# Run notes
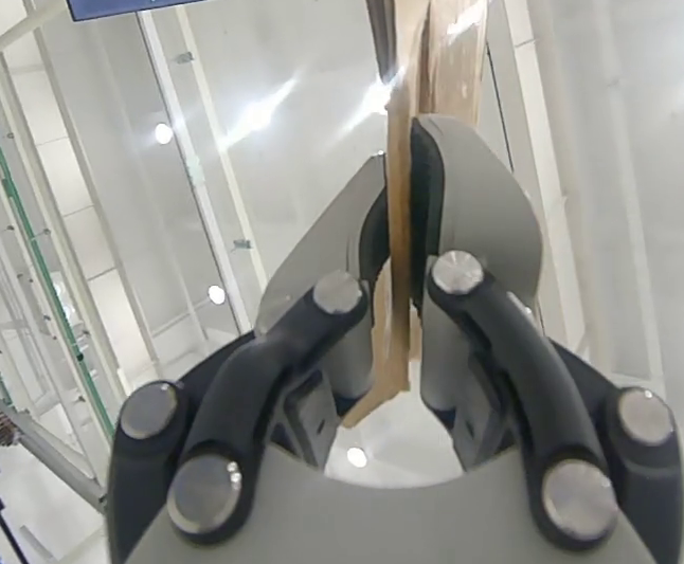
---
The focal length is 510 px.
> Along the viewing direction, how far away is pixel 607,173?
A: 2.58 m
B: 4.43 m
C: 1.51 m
B
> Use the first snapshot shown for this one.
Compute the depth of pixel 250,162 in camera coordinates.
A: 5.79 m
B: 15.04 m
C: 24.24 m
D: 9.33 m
A
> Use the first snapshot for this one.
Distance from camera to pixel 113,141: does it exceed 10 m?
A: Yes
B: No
B
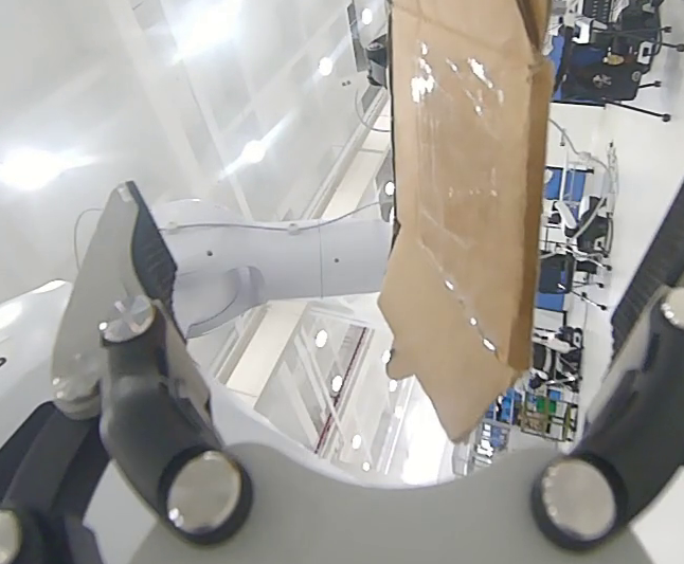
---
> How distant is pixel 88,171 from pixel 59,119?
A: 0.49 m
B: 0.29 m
A
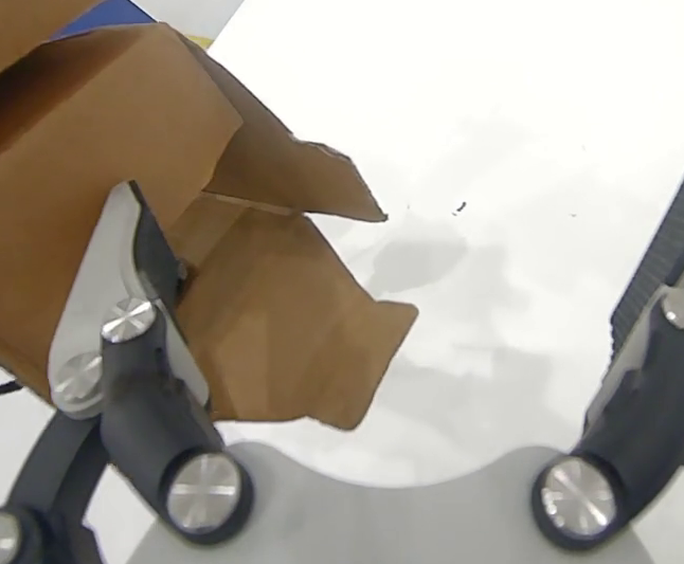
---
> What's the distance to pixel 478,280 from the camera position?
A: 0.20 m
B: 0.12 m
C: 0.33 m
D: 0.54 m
C
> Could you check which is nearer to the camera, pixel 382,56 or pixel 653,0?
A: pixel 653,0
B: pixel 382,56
A
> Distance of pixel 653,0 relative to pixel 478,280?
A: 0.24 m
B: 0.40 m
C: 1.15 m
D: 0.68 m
A
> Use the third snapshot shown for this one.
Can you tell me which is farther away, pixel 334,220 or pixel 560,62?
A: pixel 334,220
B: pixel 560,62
A
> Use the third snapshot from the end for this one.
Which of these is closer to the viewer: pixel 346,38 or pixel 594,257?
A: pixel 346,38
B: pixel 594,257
A
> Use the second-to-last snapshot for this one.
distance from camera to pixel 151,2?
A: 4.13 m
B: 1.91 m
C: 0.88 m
A
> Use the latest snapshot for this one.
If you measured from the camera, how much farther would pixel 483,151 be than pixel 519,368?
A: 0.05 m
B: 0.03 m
A
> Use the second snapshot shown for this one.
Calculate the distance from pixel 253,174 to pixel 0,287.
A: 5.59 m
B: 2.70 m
B
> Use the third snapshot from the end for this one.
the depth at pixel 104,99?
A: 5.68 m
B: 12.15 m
A
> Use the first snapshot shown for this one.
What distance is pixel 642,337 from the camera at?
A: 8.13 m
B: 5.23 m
B
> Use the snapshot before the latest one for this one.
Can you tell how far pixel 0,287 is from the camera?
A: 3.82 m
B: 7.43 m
A
